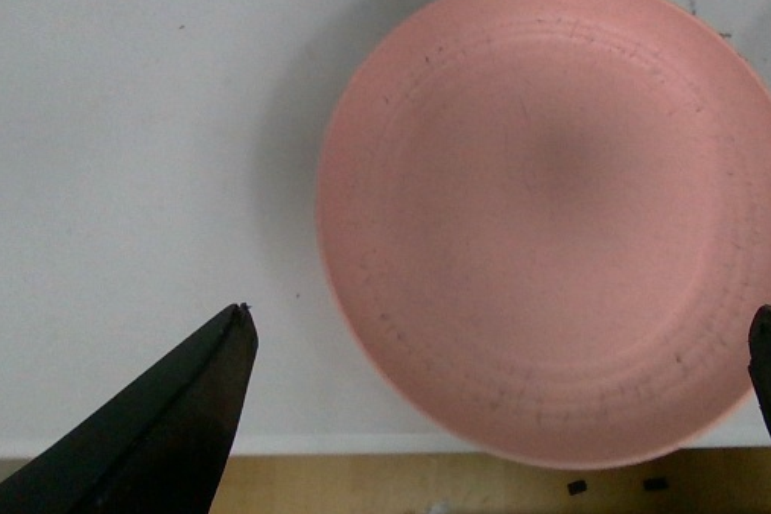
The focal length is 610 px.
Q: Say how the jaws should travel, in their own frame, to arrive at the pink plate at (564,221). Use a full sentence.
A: The gripper should go 5.5 centimetres right, 9.5 centimetres down and 16.9 centimetres forward.
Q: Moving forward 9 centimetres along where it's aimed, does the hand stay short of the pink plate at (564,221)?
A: Yes.
